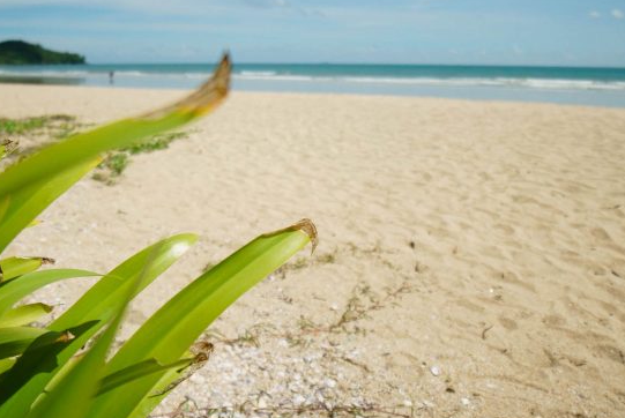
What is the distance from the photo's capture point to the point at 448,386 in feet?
8.09

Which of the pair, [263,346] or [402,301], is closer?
[263,346]

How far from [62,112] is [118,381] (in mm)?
12461

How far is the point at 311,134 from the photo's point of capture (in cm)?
912

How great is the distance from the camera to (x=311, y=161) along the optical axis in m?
6.90

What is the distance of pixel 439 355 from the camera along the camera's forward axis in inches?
106

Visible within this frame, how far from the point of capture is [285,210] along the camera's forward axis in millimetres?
4780

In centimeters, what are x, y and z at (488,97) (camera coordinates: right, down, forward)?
(669, -442, 1991)

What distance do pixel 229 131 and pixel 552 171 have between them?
17.2 feet

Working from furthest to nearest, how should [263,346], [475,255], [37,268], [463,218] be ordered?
[463,218] > [475,255] > [263,346] > [37,268]

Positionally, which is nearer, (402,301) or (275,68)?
(402,301)

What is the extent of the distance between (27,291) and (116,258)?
2908 millimetres

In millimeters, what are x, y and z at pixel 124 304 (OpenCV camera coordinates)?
(-140, 67, 395)

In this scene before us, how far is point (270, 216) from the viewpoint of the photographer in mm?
4620

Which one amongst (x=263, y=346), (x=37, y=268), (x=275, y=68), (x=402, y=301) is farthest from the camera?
(x=275, y=68)

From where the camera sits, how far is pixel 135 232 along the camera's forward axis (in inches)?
161

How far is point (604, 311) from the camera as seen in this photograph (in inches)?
127

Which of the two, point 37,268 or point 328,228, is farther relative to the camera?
point 328,228

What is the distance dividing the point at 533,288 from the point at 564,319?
1.18ft

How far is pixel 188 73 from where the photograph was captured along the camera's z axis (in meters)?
47.3

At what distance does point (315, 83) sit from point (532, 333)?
27753 millimetres

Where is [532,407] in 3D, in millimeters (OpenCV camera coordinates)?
(910, 797, 2374)

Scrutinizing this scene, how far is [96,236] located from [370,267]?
2.04m
